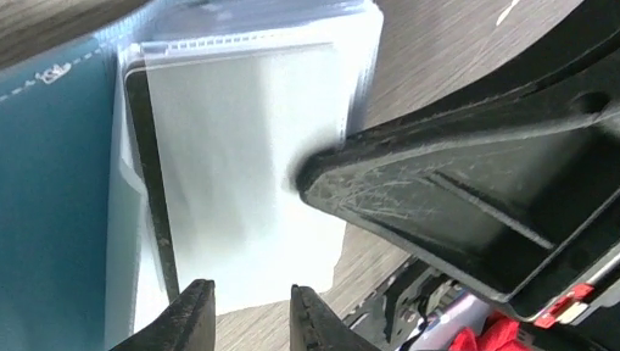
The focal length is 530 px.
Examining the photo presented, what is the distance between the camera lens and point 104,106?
0.131 metres

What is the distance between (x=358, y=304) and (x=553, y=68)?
0.690ft

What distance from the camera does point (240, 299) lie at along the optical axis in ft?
0.564

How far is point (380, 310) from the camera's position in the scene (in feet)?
1.208

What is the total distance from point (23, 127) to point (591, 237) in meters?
0.156

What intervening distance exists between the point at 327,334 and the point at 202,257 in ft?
0.233

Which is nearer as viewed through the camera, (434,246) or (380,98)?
(434,246)

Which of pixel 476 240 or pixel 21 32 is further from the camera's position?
pixel 476 240

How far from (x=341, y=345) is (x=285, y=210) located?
0.073 m

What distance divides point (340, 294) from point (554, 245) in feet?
0.534

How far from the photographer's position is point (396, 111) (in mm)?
258

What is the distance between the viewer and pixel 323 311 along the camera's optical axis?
0.112 meters

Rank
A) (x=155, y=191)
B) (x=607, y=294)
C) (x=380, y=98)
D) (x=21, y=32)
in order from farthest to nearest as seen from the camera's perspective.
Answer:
1. (x=380, y=98)
2. (x=607, y=294)
3. (x=155, y=191)
4. (x=21, y=32)

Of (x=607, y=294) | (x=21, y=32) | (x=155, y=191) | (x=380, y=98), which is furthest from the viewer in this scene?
(x=380, y=98)

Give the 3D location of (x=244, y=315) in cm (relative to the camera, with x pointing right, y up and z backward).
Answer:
(-3.0, -6.4, -23.6)

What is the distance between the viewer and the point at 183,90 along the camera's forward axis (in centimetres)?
13.1

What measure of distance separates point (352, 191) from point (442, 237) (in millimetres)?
38

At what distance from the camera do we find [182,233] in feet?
0.495

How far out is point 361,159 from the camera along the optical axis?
148 mm

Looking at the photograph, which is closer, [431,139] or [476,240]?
[431,139]

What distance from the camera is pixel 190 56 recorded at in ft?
0.420

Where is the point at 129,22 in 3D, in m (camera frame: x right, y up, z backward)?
(-0.044, 0.037, -0.128)

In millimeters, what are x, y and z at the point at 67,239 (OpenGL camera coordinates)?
(-67, -17, -139)
